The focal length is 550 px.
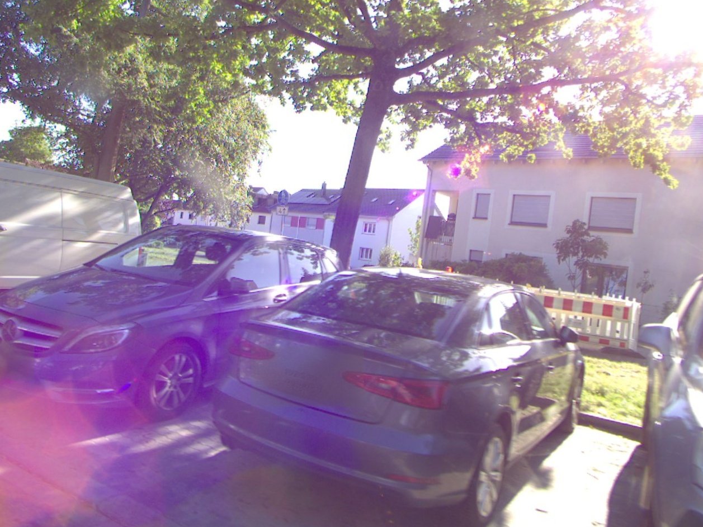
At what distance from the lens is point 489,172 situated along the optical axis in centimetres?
2845

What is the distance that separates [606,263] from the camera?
24622 mm

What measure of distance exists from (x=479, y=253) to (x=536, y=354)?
83.0 feet

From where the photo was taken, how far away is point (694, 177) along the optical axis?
74.5 ft

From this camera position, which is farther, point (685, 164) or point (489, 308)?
point (685, 164)

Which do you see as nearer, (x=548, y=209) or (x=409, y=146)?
(x=409, y=146)

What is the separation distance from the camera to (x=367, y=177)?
32.3 ft

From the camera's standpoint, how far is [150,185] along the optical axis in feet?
124

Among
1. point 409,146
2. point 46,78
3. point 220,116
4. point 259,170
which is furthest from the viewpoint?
point 259,170

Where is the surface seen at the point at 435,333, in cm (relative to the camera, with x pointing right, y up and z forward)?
(48, -38, 319)

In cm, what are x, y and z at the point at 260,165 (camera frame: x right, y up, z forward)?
(-466, 485, 2808)

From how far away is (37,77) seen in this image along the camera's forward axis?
2289 centimetres

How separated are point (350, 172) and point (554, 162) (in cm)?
1921

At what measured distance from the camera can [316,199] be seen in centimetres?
6694

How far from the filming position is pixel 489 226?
28.3 metres

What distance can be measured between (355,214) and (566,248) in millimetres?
15584

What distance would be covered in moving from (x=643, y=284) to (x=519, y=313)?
2240 cm

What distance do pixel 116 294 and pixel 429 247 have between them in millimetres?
27012

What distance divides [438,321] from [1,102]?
2579cm

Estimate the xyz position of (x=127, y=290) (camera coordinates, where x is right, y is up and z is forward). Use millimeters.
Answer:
(-1796, -206, 4372)

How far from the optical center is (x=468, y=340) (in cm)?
326

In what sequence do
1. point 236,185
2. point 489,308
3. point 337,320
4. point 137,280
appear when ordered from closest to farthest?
point 337,320 < point 489,308 < point 137,280 < point 236,185

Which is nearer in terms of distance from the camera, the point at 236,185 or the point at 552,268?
the point at 552,268
